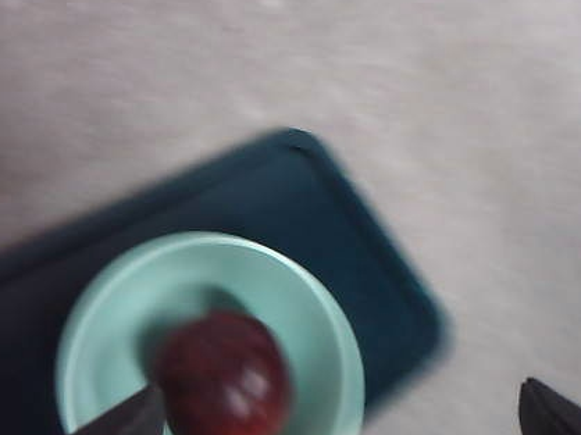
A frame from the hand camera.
What's the length of the vector from the surface at (x=199, y=355) to the surface at (x=544, y=75)? A rough figure will do. Write numbers in words.

Thirty-seven centimetres.

What's the camera's distance to the surface at (x=544, y=75)? A rough figure will do. Write numbers in words.

Forty-nine centimetres.

The surface at (x=380, y=39) or the surface at (x=199, y=355), which one's closer?

The surface at (x=199, y=355).

